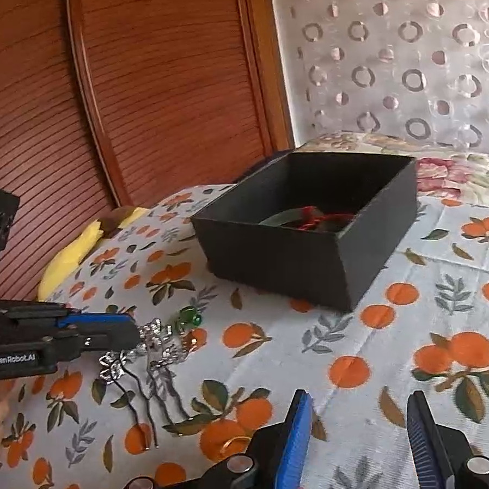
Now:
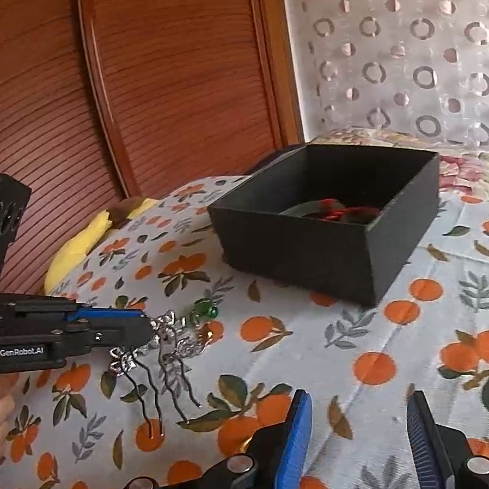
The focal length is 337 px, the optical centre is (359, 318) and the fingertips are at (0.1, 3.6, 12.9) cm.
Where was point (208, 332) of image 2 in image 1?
[192, 339]
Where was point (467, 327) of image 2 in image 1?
[441, 330]
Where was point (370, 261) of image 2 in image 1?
[342, 267]
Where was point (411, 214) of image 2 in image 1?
[388, 219]
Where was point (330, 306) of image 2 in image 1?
[308, 312]
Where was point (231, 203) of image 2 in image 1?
[214, 213]
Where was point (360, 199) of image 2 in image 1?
[344, 205]
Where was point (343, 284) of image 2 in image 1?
[320, 290]
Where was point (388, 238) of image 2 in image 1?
[363, 245]
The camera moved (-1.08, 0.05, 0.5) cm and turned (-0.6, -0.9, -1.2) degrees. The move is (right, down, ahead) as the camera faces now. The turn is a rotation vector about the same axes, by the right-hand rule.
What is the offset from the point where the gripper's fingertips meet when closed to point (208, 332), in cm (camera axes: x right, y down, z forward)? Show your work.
Same point in image 1: (192, 339)
Lens distortion: too large to triangulate
Depth ≈ 20.0 cm
Right of the camera ≈ -9.7 cm
Down from the camera ≈ 0.9 cm
Offset = (right, down, depth) − fingertips = (-9.7, 0.9, 20.0) − (0.1, 3.6, 12.9) = (-9.8, -2.7, 7.1) cm
Between the fingers? no
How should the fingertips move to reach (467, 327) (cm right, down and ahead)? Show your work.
Same point in image 1: (441, 330)
Lens distortion: too large to triangulate
Depth ≈ 18.1 cm
Right of the camera ≈ 6.0 cm
Down from the camera ≈ 0.5 cm
Offset = (right, down, depth) − fingertips = (6.0, 0.5, 18.1) − (0.1, 3.6, 12.9) = (5.9, -3.1, 5.2) cm
Between the fingers? no
